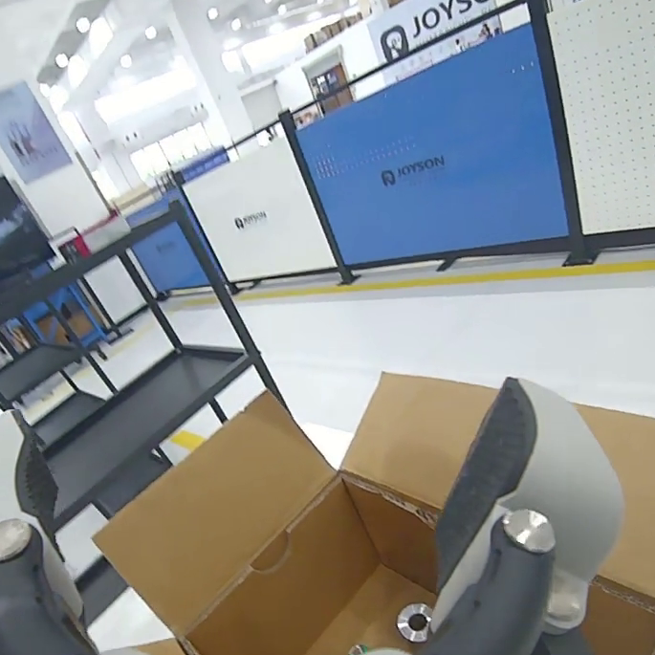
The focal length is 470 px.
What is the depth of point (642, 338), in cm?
156.5
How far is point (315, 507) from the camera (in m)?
0.480
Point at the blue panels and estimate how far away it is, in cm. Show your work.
Position in the image: (434, 153)
Edge pixels: (412, 76), (448, 257)
Apparent span = sqrt((448 - 412)**2 + (257 - 76)**2) = 185 px
Physical span ~ 99.6 cm
Depth = focal length * physical span / apparent span = 470 * 99.6 / 185 = 253.0 cm
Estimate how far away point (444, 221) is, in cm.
262.9
